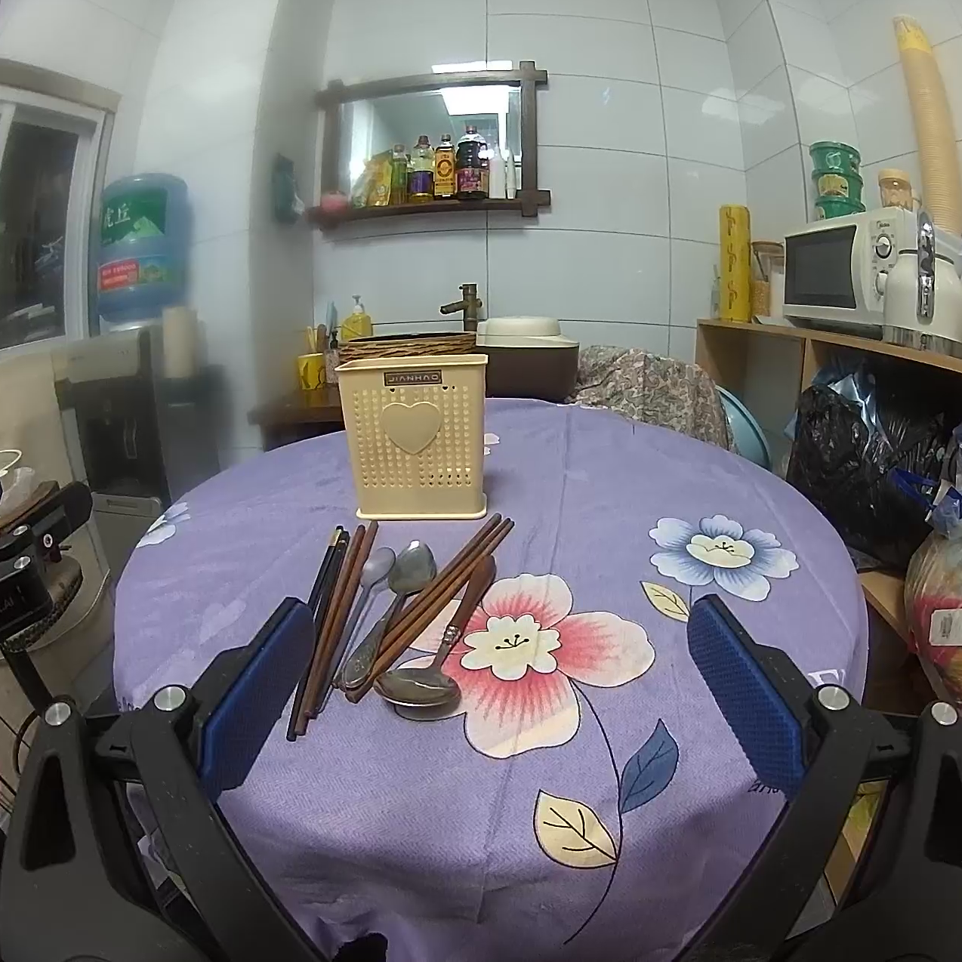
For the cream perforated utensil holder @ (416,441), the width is 13 centimetres.
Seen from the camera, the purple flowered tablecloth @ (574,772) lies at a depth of 19 centimetres.
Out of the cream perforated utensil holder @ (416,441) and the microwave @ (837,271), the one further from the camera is the microwave.
